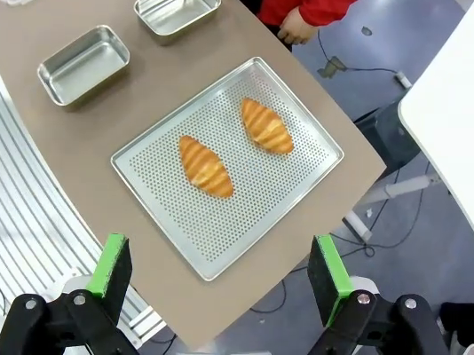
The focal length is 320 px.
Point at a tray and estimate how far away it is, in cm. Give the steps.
Location: (204, 223)
Edges: (180, 107), (278, 221)
Size in pixels = sqrt((278 - 180)^2 + (221 - 107)^2) = 150 px
True size: about 31.0 cm
Distance = focal length * true size / size in pixels = 320 * 31.0 / 150 = 66.1 cm
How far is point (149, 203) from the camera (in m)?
0.605
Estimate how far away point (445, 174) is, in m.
0.743
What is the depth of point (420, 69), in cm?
199.9
